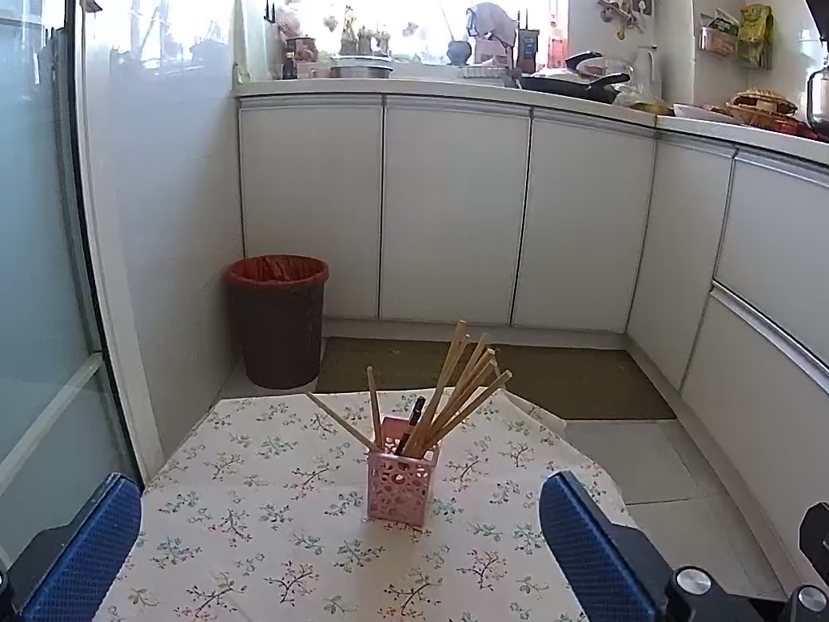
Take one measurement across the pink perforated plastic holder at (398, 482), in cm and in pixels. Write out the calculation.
Real span ≈ 6.9 cm
Edges: (368, 466), (431, 476)
Span in the image = √((431 − 368)² + (476 − 466)²) = 64 px
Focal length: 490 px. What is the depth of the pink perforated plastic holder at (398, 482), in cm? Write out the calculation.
Distance = focal length × real span ÷ span in the image = 490 × 6.9 ÷ 64 = 52.8 cm
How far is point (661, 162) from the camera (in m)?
1.131
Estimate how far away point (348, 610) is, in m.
0.433
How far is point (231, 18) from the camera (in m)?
1.090
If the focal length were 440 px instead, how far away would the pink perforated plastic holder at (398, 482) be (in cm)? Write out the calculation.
Distance = focal length × real span ÷ span in the image = 440 × 6.9 ÷ 64 = 47.4 cm
